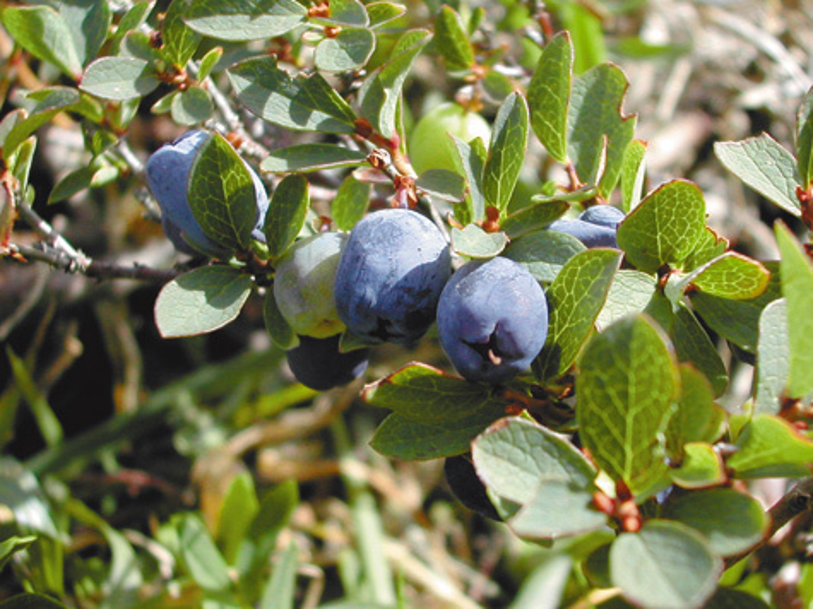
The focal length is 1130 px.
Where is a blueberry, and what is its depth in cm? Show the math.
Position in the image: (392, 276)
Edge pixels: (372, 342), (411, 211)
Size in pixels = sqrt((411 - 372)^2 + (342 - 211)^2) = 137 px
Physical size ≈ 1.0 cm
Depth = focal length * physical size / size in pixels = 1130 * 1.0 / 137 = 8.2 cm
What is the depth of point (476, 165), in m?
0.089
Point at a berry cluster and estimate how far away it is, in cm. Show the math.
Position in the image: (384, 283)
Edge pixels: (165, 228), (545, 324)
Size in pixels = sqrt((545 - 165)^2 + (324 - 228)^2) = 392 px
Physical size ≈ 3.0 cm
Depth = focal length * physical size / size in pixels = 1130 * 3.0 / 392 = 8.6 cm
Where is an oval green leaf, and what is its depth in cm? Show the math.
Position in the image: (627, 401)
Edge pixels: (627, 317), (634, 493)
Size in pixels = sqrt((634 - 627)^2 + (493 - 317)^2) = 176 px
Physical size ≈ 1.2 cm
Depth = focal length * physical size / size in pixels = 1130 * 1.2 / 176 = 7.7 cm
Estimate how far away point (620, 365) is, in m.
0.074
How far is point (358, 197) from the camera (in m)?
0.101
